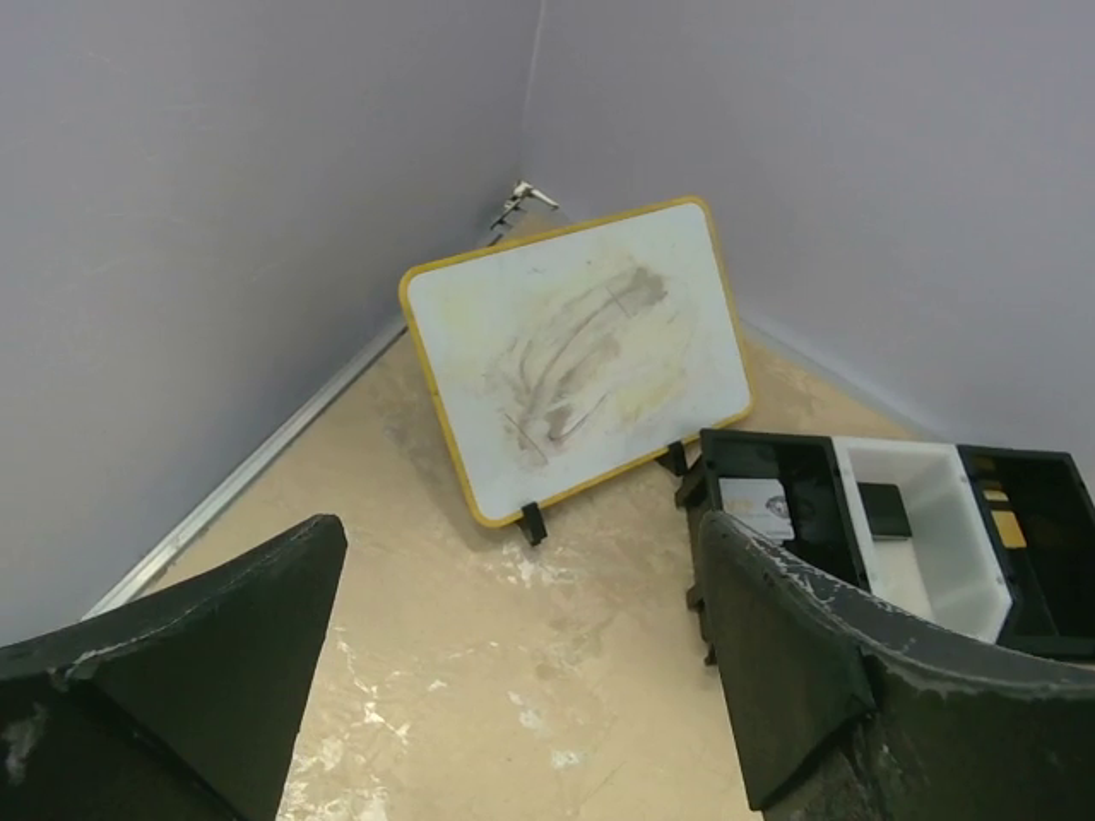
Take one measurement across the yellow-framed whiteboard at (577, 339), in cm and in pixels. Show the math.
Real span ≈ 21.2 cm
Edges: (548, 233), (615, 475)
Span in the image = √((615 - 548)² + (475 - 233)²) = 251 px
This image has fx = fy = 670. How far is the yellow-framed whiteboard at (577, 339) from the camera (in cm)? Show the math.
Distance from the camera = focal length × real span / span in the image = 670 × 21.2 / 251 = 56.6 cm
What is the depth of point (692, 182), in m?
0.653
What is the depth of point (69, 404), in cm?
37.3
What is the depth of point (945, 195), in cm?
53.1
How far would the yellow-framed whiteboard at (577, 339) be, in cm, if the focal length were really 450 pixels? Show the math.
Distance from the camera = focal length × real span / span in the image = 450 × 21.2 / 251 = 38.0 cm
